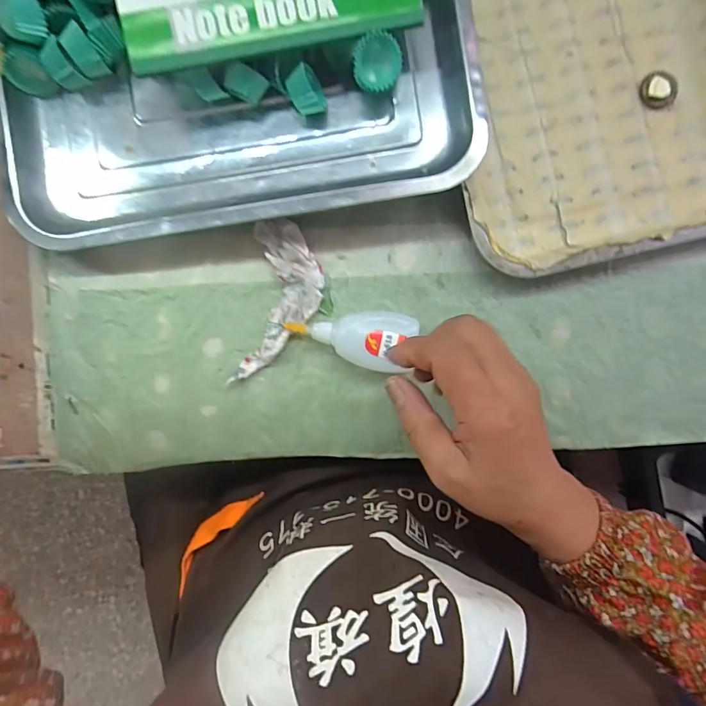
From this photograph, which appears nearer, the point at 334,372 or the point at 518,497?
the point at 518,497

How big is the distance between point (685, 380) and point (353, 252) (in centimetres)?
29.0

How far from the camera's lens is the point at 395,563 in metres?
0.249

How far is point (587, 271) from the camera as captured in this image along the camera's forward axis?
355 millimetres

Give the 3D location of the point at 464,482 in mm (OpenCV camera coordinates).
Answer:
(64, 74, 252)

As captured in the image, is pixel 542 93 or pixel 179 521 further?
pixel 179 521

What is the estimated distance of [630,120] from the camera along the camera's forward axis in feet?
1.148

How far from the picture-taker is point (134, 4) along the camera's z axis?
285 mm

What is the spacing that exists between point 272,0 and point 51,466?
0.378 meters

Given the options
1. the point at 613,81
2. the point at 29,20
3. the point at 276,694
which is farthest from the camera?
the point at 613,81

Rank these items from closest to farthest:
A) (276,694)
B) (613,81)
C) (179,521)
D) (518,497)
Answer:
(276,694)
(518,497)
(613,81)
(179,521)

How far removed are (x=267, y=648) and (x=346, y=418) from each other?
173 mm

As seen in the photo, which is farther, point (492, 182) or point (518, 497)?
point (492, 182)

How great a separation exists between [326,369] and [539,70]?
29.3 centimetres

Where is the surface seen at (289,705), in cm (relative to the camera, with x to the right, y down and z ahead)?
(-2.9, 16.0, 19.9)

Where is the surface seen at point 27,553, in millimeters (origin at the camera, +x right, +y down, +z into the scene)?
(-833, 513, 1125)

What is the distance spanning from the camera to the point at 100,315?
13.60 inches

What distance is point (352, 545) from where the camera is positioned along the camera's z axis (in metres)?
0.265

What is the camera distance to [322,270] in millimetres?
349

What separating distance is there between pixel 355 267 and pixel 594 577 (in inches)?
10.40

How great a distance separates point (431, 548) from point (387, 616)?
7.3cm

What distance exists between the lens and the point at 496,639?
0.667ft

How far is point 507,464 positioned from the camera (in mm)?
242
